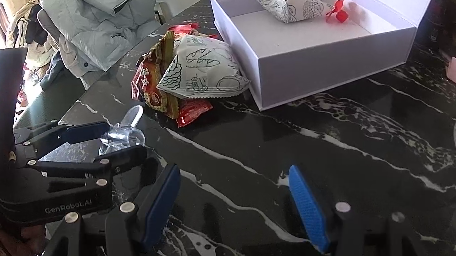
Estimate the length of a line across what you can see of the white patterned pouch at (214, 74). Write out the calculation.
Actual span ≈ 7.5 cm
Endpoints: (173, 58), (246, 87)
Span in the image = √((246 − 173)² + (87 − 58)²) = 79 px
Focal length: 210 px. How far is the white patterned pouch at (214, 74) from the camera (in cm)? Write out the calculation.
Distance from the camera = focal length × actual span / span in the image = 210 × 7.5 / 79 = 19.9 cm
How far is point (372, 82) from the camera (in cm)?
19.4
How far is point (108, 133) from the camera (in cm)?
17.4
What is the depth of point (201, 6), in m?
0.417
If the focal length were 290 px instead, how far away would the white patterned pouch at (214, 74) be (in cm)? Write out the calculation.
Distance from the camera = focal length × actual span / span in the image = 290 × 7.5 / 79 = 27.5 cm
